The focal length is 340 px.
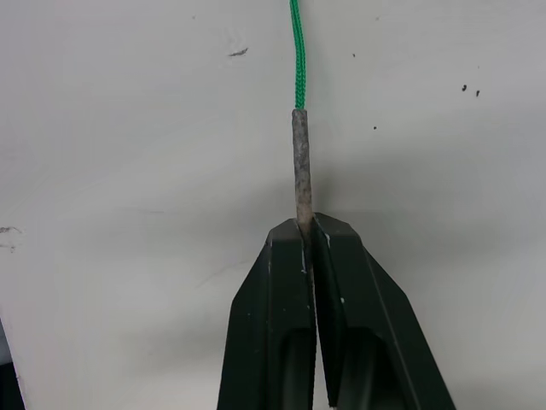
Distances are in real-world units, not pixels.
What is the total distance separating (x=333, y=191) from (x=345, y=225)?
15mm

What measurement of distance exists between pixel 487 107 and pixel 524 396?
8.2 cm

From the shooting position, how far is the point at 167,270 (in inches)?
4.09

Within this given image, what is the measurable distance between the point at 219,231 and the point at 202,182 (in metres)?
0.016

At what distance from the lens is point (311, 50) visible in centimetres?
10.2

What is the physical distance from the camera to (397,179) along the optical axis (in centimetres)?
9.9

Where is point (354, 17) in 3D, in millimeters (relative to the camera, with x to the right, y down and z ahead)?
(25, -57, 102)

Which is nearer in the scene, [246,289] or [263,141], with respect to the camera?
[246,289]

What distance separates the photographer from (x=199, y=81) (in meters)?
0.105

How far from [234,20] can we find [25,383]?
0.134m

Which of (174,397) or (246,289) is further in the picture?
(174,397)

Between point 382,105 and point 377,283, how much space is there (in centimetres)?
5.7

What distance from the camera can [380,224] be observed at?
9.8cm

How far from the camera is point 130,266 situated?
10.5 cm

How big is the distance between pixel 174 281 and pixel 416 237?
0.243ft

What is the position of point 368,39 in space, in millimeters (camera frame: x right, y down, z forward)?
(29, -50, 101)

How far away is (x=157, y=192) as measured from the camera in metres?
0.106

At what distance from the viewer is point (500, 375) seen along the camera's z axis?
3.57 inches

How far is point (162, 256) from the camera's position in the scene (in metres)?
0.104

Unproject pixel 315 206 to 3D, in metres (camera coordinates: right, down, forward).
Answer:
(0.013, 0.001, 0.099)

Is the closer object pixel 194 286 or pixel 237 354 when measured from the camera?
pixel 237 354
